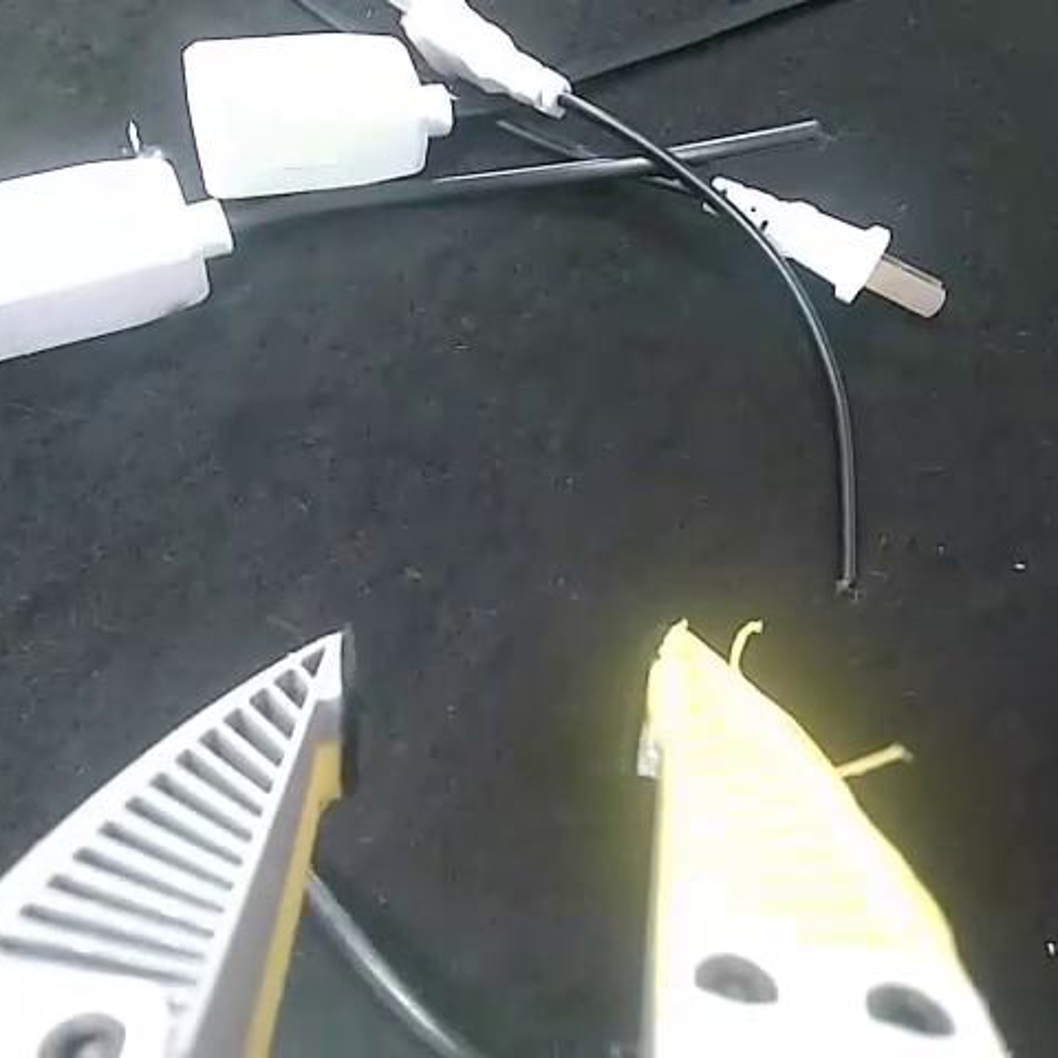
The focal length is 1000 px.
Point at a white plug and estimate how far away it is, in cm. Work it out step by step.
Location: (54, 258)
Edges: (63, 170), (102, 333)
Size in the image = sqrt((102 - 63)^2 + (333 - 170)^2) = 168 px
True size ≈ 3.2 cm
Distance from the camera = focal length * true size / size in the image = 1000 * 3.2 / 168 = 19.0 cm
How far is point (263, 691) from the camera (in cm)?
11.0
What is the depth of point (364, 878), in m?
0.169
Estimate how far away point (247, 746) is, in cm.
10.1
